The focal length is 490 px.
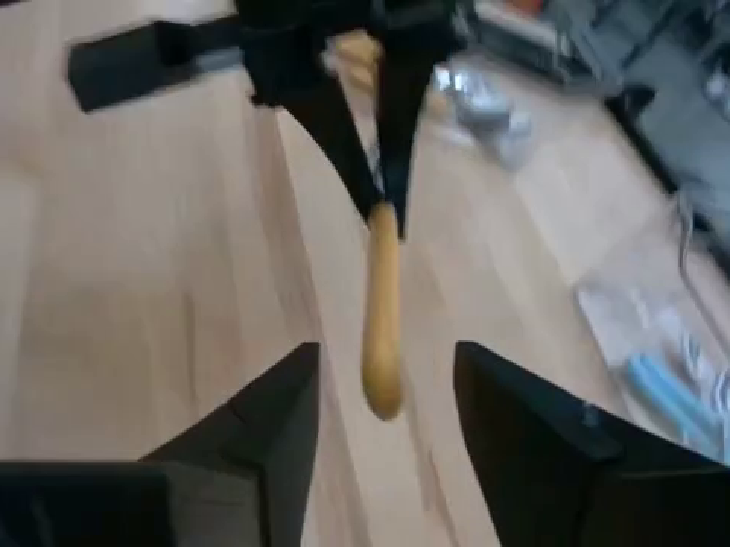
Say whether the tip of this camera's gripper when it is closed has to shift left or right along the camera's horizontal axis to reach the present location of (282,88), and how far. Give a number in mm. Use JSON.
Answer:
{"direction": "left", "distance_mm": 33}

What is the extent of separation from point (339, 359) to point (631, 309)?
29.5cm

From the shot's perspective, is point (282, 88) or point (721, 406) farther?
point (721, 406)

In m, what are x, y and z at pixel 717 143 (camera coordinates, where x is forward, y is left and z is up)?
(3.759, -2.630, 0.974)

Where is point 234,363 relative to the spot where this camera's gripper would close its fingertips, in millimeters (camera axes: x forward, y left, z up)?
(114, 65, -23)

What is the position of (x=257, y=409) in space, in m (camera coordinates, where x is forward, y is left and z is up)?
(0.071, 0.016, -0.020)

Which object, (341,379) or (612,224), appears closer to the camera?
(341,379)

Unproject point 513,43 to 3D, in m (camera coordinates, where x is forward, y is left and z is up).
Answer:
(0.609, -0.182, 0.284)

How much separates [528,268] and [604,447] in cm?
33.7

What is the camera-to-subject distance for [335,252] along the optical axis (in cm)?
29.2

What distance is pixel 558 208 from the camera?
18.23 inches

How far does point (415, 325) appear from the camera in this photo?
29.2 centimetres

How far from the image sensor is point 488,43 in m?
0.573

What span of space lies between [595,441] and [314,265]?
225 millimetres

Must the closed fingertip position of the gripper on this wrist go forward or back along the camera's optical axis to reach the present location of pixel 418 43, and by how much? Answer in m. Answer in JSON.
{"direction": "forward", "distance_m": 0.050}

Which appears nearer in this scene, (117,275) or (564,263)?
(117,275)

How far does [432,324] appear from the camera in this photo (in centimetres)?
30.0

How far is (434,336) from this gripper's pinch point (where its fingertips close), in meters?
0.190

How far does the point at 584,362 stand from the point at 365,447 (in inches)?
7.80

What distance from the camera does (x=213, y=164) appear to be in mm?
283

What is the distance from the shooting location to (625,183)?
57.8cm

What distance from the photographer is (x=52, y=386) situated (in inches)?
7.14

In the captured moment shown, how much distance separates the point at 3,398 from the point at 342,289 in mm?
165

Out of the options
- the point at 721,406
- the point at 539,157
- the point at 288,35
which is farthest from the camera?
the point at 539,157

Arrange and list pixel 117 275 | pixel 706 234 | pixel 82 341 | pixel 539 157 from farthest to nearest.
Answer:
pixel 706 234 → pixel 539 157 → pixel 117 275 → pixel 82 341

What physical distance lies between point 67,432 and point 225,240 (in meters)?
0.118

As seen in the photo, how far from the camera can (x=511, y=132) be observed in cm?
49.9
